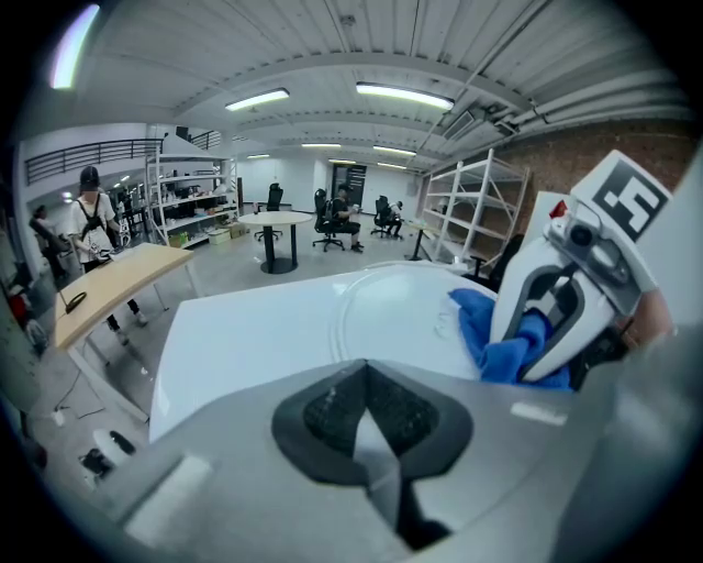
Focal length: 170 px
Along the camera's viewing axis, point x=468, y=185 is 2.90 m out.
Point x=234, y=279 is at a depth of 1.86 m.
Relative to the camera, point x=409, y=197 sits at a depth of 5.10 m.
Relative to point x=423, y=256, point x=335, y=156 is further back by 1.16 m.
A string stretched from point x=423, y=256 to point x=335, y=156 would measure 4.26 m.
